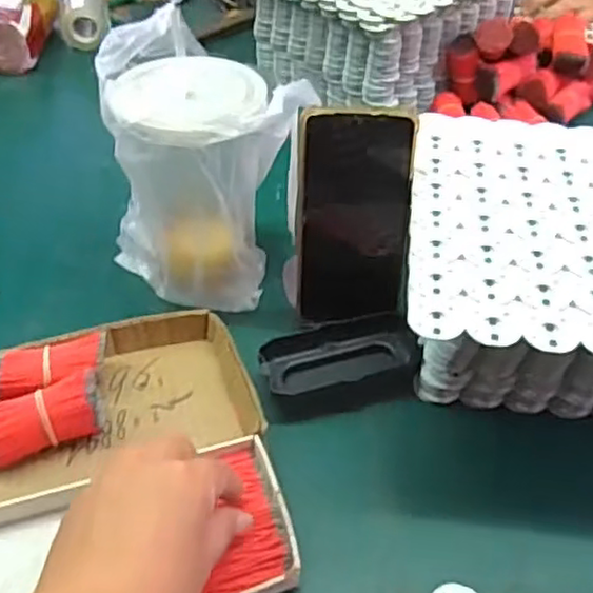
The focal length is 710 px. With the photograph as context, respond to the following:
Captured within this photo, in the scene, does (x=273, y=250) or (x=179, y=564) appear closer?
(x=179, y=564)

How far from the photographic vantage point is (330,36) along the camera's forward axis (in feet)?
2.397

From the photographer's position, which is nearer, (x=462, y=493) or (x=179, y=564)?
(x=179, y=564)

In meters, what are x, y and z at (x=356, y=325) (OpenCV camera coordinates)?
(0.046, 0.021, 0.527)

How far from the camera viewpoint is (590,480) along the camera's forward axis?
453 millimetres

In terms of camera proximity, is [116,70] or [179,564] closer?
[179,564]

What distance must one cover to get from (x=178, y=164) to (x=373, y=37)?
30.3cm

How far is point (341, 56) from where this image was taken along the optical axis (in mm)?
731

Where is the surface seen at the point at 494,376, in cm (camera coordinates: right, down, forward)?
(13.3, 5.3, 47.3)

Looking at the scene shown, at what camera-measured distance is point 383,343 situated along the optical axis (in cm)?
52.2

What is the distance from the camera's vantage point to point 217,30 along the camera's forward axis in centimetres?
94.7

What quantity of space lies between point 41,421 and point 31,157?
1.201ft

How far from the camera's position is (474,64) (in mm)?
732

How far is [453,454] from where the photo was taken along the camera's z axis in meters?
0.474

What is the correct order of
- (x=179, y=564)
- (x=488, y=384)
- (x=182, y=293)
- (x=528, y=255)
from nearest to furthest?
(x=179, y=564) < (x=528, y=255) < (x=488, y=384) < (x=182, y=293)

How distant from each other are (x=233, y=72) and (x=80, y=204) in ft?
0.767

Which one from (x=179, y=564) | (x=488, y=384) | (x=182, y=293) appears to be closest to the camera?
(x=179, y=564)

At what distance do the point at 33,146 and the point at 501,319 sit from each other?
0.540 meters

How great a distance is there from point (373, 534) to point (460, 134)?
0.288 m

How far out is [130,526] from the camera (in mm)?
324

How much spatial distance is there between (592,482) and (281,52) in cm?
56.3

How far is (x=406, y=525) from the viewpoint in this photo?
0.437 m

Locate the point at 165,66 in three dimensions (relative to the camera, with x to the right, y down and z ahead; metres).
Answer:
(-0.089, -0.159, 0.486)
